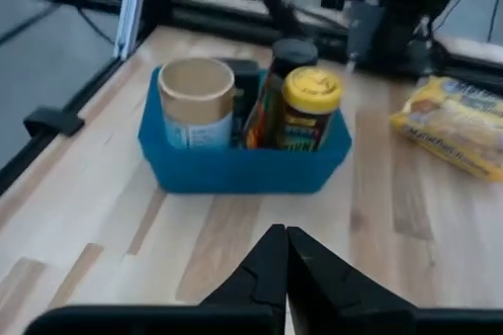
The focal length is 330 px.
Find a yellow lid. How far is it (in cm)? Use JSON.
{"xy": [313, 85], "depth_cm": 26.5}
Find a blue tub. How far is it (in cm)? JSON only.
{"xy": [193, 171], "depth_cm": 29.1}
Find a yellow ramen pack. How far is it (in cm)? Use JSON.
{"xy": [454, 117], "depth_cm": 37.5}
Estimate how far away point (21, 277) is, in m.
0.25
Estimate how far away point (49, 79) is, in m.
1.73
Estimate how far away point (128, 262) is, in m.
0.27
